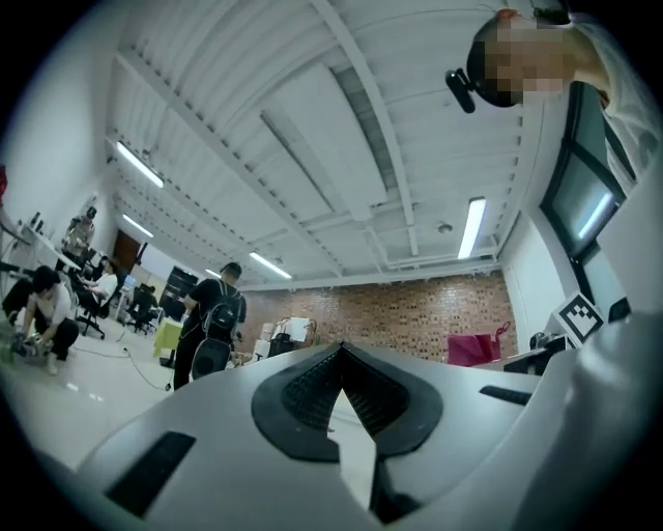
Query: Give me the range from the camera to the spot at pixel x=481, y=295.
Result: About 223.5 centimeters from the camera.
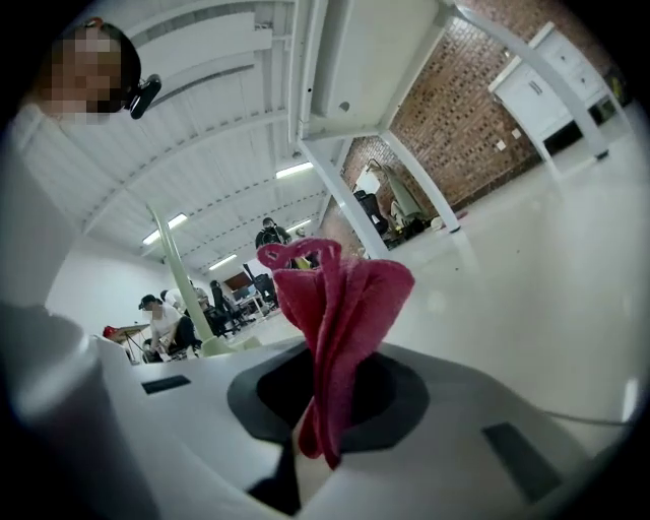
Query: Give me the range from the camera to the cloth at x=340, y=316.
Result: About 7.9 centimeters from the camera.
